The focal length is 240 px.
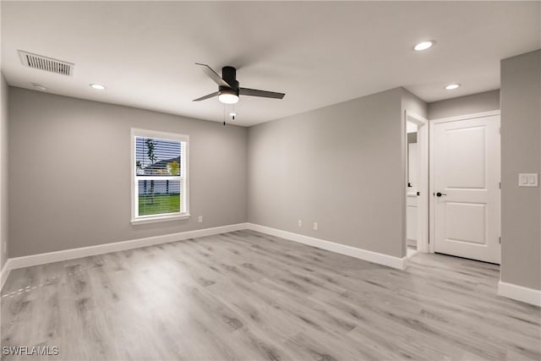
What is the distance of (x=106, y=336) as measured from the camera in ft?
6.45

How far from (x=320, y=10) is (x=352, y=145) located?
98.9 inches

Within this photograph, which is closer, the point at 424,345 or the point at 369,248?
the point at 424,345

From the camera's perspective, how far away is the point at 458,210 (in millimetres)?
3988

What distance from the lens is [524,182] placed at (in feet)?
8.29

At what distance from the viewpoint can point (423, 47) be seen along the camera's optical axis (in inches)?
95.9

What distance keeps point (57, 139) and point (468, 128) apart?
256 inches

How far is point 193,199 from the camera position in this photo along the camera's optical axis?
532 centimetres

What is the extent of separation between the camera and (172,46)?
95.3 inches

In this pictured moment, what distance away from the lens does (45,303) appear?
2.49 metres

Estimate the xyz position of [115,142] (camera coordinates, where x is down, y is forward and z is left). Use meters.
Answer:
(-0.68, 4.34, 2.77)

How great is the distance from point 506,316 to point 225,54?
373 centimetres

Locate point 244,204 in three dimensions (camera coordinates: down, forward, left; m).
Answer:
(0.61, 6.23, 0.66)

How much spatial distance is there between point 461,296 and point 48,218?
5.65 m

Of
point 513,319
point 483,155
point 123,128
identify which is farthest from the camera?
point 123,128

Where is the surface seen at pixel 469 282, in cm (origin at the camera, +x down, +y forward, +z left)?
(127, 301, -246)

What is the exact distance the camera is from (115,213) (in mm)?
4316

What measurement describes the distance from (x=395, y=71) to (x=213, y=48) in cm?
217

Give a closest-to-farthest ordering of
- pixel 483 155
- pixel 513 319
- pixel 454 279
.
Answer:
pixel 513 319, pixel 454 279, pixel 483 155

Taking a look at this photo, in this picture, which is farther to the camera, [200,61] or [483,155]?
[483,155]

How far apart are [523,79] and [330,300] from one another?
10.1 ft

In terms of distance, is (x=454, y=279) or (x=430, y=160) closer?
(x=454, y=279)

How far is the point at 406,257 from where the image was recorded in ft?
11.8
